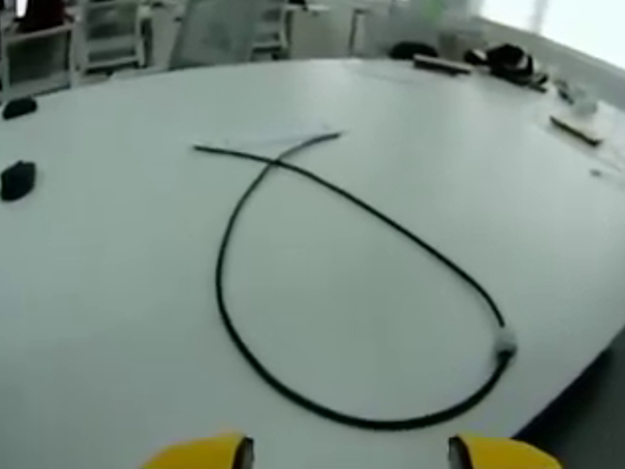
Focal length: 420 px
(1) Please report the distance between the lens and pixel column 248, row 250. I need it in m.
Solution: 0.45
(2) I need the actual distance from pixel column 167, row 276 to pixel column 588, row 46, not the on-screen one. I need it in m.
Solution: 2.50
(3) Compare pixel column 40, row 147 with pixel column 22, row 30: which one is closer to the camera?
Solution: pixel column 40, row 147
(4) Tell me the distance from the viewpoint to pixel column 167, row 276. I need it in m.
Solution: 0.41
(5) I'd like the distance from the camera to pixel column 481, row 341. I need it in m.
Solution: 0.36
(6) Estimate depth: pixel column 588, row 46. I need it in m.
Solution: 1.84
